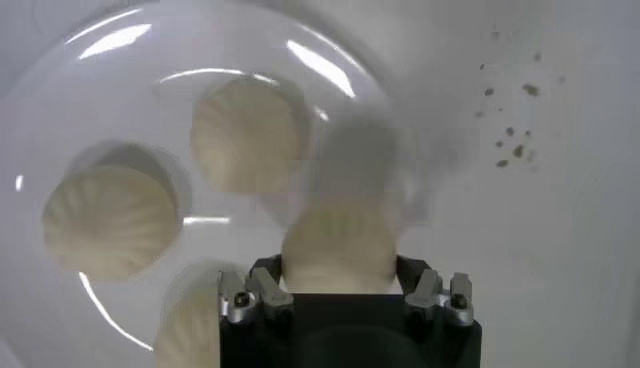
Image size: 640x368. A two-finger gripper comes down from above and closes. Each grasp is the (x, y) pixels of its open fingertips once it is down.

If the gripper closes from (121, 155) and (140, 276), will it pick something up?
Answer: Yes

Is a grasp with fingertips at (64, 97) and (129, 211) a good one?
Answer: No

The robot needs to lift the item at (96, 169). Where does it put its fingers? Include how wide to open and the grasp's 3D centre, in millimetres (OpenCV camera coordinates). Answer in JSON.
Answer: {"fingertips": [[89, 160], [149, 272]], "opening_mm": 90, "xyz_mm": [-147, 23, 234]}

